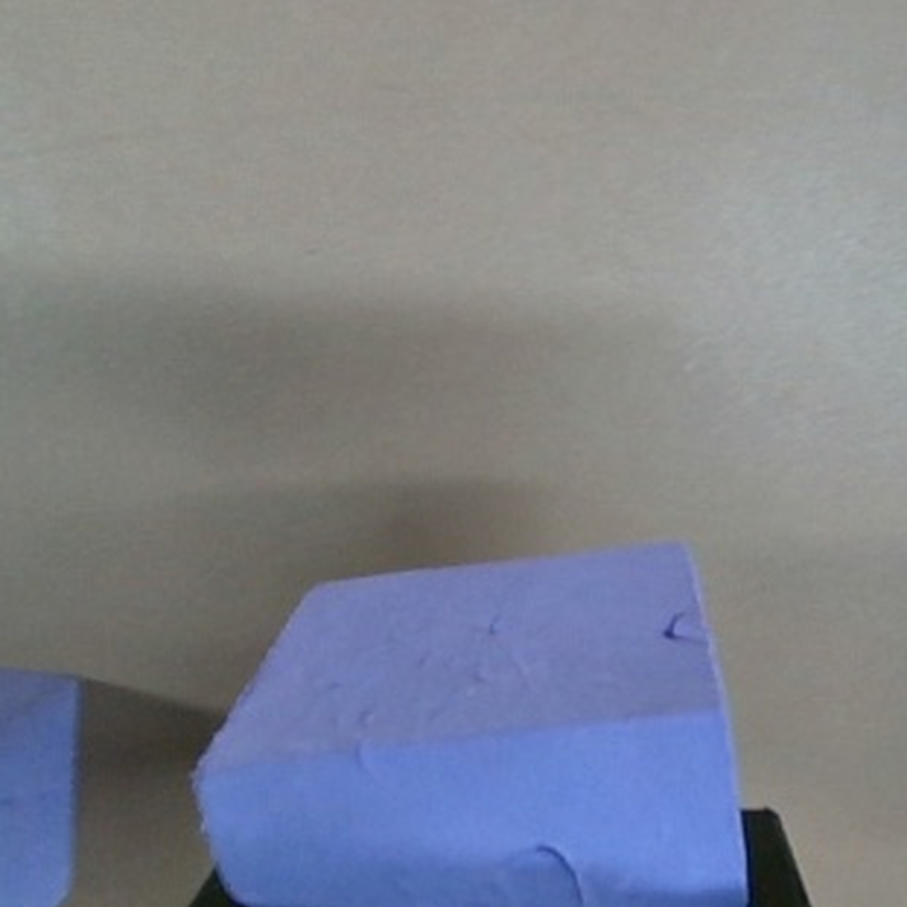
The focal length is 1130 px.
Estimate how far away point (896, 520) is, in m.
0.28
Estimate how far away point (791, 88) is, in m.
0.27
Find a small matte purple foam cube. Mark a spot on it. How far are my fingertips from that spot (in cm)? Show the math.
Where the fingertips would meet: at (515, 853), depth ≈ 16.4 cm
Small matte purple foam cube: at (470, 785), depth ≈ 11.7 cm
Ahead = object depth − fingertip depth = 11.7 − 16.4 = -4.7 cm
Right of the fingertips ≈ -0.2 cm
Down from the fingertips ≈ -2.4 cm
Distance = √(ahead² + right² + down²) = √((-4.7)² + (-0.2)² + (-2.4)²) = 5.3 cm
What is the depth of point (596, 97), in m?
0.27
